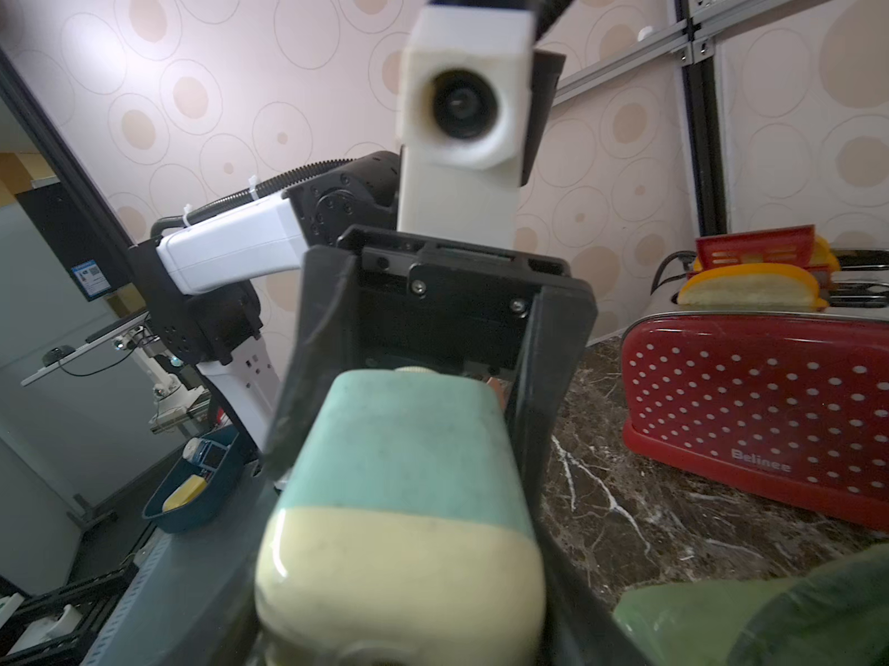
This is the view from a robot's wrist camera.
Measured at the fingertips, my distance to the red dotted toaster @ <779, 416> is 16.7 inches.
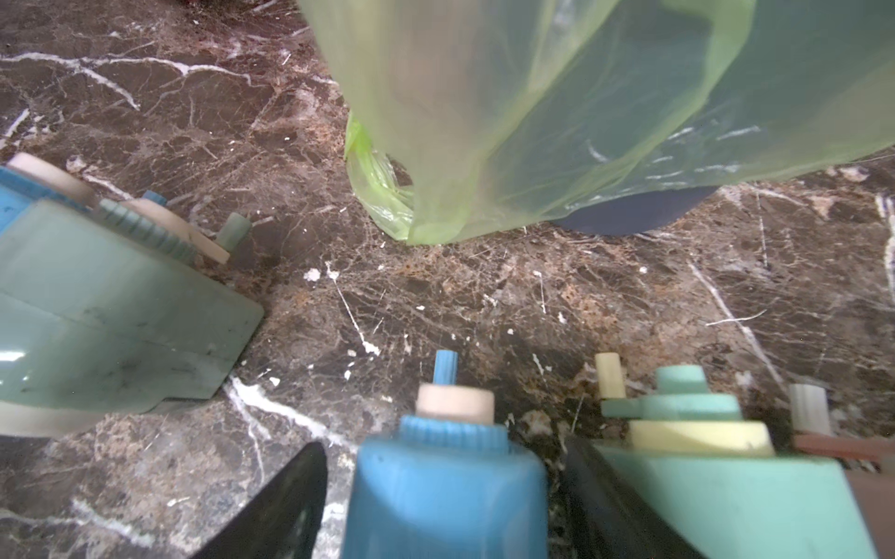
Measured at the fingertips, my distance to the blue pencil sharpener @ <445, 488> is 1.0 inches.
